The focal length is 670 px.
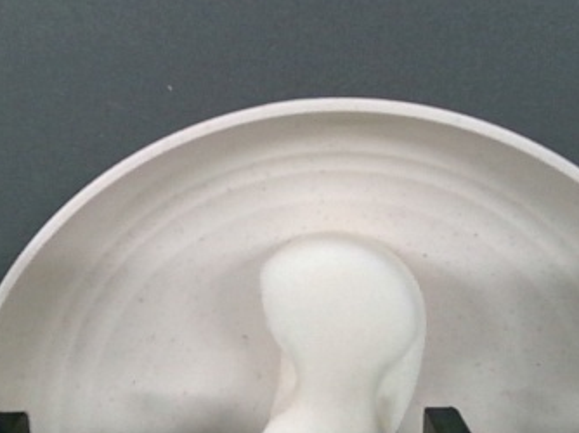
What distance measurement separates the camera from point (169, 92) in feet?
0.601

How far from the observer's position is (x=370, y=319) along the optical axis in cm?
17.7

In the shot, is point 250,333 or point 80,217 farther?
point 250,333

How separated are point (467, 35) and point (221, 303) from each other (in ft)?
0.319

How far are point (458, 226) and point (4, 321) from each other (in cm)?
12.0

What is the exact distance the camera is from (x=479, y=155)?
164mm

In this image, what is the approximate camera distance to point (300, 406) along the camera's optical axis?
7.11 inches

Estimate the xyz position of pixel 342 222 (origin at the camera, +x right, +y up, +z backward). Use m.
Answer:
(0.014, -0.002, -0.182)

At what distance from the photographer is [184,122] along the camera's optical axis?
185 millimetres

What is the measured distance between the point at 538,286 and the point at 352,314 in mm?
49

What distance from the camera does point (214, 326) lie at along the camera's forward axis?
187 millimetres

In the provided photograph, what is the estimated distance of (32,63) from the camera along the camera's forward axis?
7.20 inches

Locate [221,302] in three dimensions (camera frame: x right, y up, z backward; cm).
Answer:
(-1.9, -2.3, -18.5)

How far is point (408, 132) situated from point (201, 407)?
9.7cm

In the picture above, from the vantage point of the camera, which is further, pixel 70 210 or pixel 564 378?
pixel 564 378

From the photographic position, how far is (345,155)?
0.569 ft
